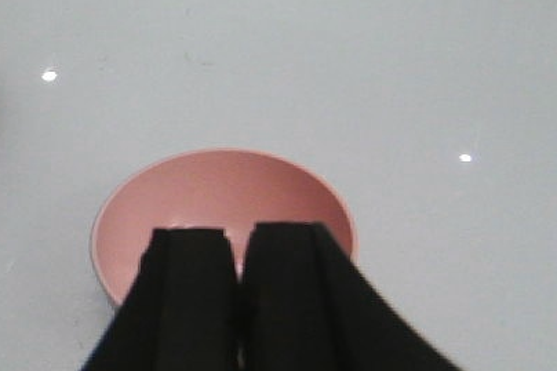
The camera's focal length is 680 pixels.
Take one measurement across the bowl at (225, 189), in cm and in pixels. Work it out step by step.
True span ≈ 13.3 cm
Opposite edges: (91, 240), (334, 192)
Span in pixels = sqrt((334 - 91)^2 + (240 - 192)^2) = 248 px
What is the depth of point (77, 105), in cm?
54.8
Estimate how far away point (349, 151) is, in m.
0.50
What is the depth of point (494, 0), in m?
0.71
